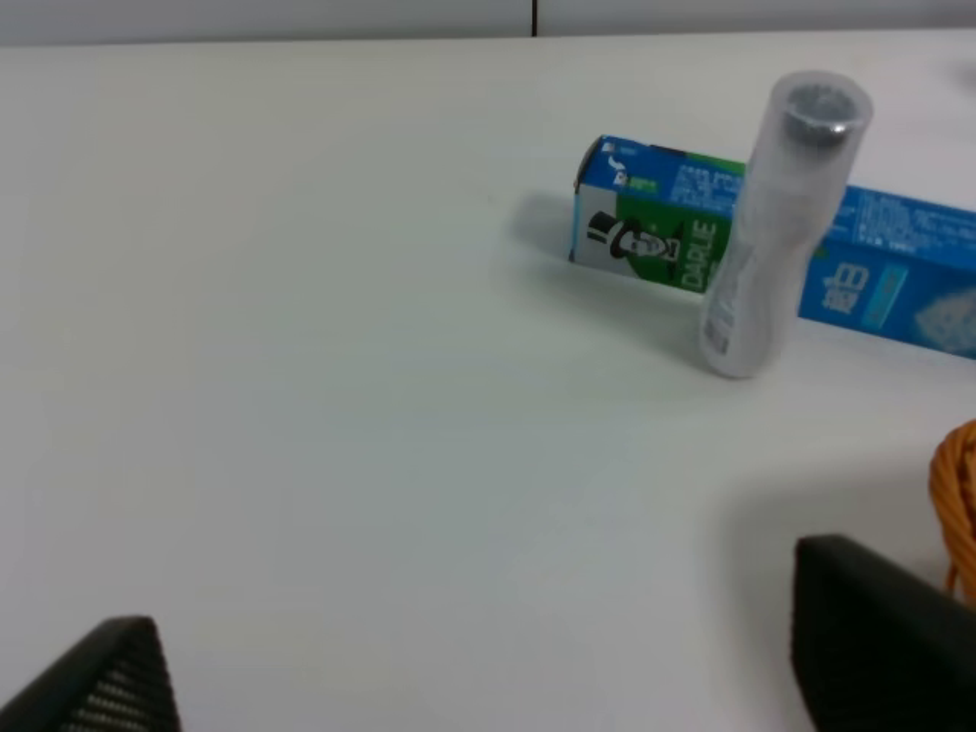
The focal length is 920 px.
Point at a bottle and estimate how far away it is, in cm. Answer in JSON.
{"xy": [818, 113], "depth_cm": 31.4}
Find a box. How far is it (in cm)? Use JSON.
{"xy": [892, 267], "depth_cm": 39.7}
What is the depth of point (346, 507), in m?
0.365
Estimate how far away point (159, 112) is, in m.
0.542
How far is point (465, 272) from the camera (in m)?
0.461
